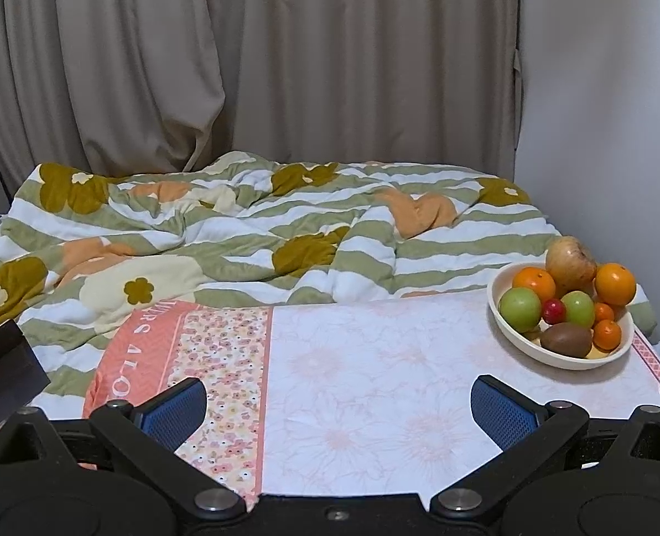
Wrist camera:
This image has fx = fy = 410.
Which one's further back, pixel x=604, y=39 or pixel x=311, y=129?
Pixel x=311, y=129 sits farther back.
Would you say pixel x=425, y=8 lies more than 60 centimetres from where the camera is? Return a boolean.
True
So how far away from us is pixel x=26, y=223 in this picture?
94.7 centimetres or so.
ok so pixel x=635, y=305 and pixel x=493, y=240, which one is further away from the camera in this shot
Pixel x=493, y=240 sits farther back.
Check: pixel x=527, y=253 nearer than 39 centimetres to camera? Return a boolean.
False
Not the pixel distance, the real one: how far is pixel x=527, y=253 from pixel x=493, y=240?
~9.6 centimetres
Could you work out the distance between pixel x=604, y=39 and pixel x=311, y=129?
Approximately 107.7 centimetres.
